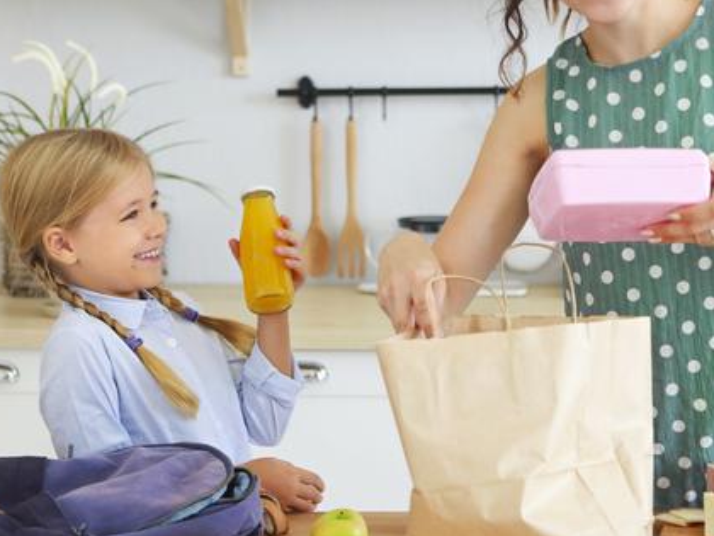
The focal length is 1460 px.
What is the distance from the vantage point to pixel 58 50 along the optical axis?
3.31 m

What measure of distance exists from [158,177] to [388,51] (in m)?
0.59

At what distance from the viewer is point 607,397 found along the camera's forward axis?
1306 millimetres

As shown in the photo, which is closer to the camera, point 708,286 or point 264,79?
point 708,286

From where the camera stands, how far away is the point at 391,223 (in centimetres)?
329

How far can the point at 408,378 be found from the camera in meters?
1.28

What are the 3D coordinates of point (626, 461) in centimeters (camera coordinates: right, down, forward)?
(25, 18, 132)

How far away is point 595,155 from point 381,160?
1965 millimetres

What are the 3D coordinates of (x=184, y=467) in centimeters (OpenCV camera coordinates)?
(-17, 20, 147)

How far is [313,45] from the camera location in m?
3.27

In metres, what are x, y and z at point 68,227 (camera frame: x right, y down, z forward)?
(-0.38, -0.05, 1.91)

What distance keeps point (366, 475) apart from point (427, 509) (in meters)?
1.51

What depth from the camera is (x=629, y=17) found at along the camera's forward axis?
1.74 meters

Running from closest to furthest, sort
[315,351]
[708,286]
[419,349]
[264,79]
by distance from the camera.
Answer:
1. [419,349]
2. [708,286]
3. [315,351]
4. [264,79]

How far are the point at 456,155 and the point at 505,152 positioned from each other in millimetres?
1449

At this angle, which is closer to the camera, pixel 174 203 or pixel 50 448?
pixel 50 448

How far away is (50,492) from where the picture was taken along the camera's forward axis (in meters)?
1.46

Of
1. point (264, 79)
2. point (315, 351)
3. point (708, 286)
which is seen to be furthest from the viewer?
point (264, 79)

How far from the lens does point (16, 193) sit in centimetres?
196

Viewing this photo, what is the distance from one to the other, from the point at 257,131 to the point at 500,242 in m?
1.55

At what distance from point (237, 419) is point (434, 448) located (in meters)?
0.71

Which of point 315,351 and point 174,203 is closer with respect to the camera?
point 315,351

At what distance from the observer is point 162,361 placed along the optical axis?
1.85 meters
